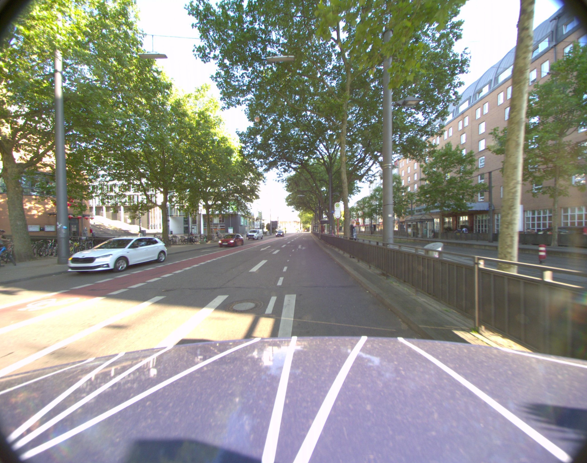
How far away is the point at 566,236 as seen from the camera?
13052mm

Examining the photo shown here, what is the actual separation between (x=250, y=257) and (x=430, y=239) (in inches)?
875

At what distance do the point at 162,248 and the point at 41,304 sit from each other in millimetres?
6211

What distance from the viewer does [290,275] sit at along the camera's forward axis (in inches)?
295

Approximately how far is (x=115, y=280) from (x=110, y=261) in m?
1.00

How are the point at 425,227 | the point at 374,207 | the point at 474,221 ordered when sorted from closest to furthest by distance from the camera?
the point at 425,227
the point at 474,221
the point at 374,207

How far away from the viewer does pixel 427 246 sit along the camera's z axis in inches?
752

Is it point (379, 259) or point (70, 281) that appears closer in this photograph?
point (379, 259)

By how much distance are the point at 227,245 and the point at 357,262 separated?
16.4 meters

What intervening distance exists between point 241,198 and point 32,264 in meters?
23.1

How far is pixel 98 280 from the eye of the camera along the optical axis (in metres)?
7.80

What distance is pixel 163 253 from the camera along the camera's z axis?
37.7 feet

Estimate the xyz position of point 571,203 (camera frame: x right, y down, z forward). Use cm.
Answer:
(3027, -307, 2226)

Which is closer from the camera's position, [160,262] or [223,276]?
[223,276]

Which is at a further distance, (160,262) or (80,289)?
(160,262)

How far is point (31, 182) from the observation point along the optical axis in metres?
11.1

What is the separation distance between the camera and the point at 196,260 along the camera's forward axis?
40.6 feet

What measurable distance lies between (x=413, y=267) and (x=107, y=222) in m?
75.0

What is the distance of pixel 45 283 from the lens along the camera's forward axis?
7561 millimetres

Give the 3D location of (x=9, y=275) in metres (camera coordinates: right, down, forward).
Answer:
(-11.10, 1.74, 8.14)

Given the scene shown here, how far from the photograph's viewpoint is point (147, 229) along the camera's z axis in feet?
204

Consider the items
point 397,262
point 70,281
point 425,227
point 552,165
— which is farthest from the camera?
point 425,227

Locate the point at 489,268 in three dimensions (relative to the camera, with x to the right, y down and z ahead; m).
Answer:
(8.34, 1.56, 8.67)
